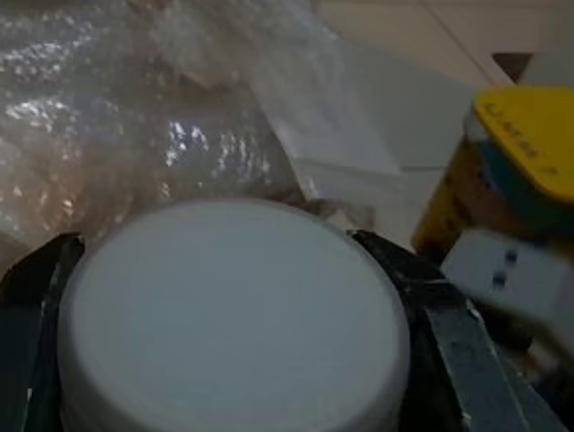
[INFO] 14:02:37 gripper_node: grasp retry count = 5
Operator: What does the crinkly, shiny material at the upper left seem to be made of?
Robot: It seems to be made of clear plastic.
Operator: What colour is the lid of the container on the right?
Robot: The lid is yellow.
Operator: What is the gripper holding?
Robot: It seems to be holding a round object with a smooth, whitish top.
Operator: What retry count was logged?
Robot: 5 retries
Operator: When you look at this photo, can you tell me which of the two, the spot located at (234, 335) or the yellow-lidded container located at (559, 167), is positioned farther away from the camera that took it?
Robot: yellow-lidded container
